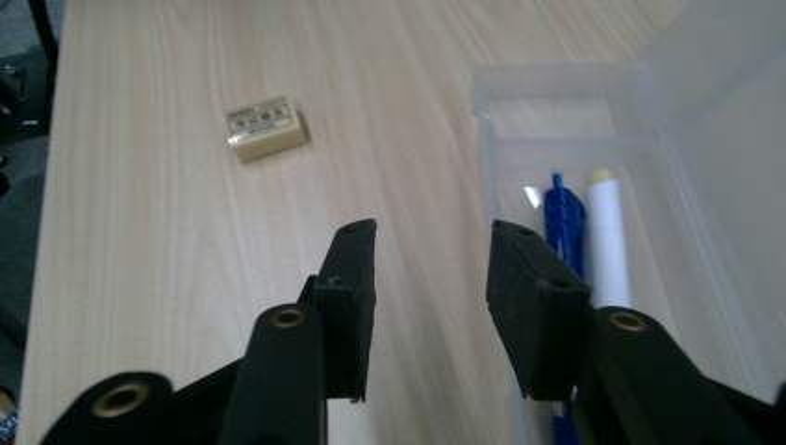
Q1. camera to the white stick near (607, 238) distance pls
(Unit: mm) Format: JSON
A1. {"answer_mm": 155}

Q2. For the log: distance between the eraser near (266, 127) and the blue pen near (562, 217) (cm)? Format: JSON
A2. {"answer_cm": 13.2}

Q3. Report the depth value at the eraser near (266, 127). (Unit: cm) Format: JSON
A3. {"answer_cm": 18.0}

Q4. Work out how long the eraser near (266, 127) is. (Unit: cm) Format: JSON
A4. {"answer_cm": 3.2}

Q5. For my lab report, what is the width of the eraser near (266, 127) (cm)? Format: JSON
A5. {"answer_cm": 2.2}

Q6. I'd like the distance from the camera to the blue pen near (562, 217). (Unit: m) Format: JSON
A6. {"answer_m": 0.160}

